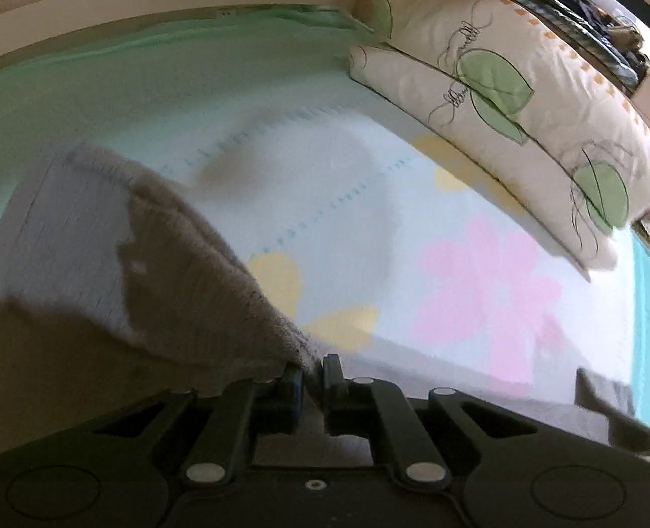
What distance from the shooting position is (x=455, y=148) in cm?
65.9

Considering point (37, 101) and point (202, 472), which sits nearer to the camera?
point (202, 472)

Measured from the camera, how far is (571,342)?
429 millimetres

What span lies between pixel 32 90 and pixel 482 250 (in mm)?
622

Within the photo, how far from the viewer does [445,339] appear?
1.124 feet

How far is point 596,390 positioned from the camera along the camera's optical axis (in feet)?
1.19

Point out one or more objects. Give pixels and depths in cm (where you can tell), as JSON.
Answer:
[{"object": "grey pants", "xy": [112, 248]}, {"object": "bed", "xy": [363, 198], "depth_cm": 43.2}]

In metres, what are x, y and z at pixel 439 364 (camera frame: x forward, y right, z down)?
(0.319, 0.102, 0.088)

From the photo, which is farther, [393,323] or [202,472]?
[393,323]

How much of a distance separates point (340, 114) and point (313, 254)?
1.006ft

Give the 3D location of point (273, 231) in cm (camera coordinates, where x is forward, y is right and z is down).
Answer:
(34.5, -4.7, -2.9)

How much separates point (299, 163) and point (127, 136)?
196mm

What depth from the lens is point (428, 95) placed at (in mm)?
651

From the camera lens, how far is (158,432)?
0.235 ft

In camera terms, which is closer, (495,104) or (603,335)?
(603,335)

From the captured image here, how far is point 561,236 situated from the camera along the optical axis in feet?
1.99

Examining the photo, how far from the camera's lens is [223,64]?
0.53m

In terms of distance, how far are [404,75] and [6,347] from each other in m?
0.73
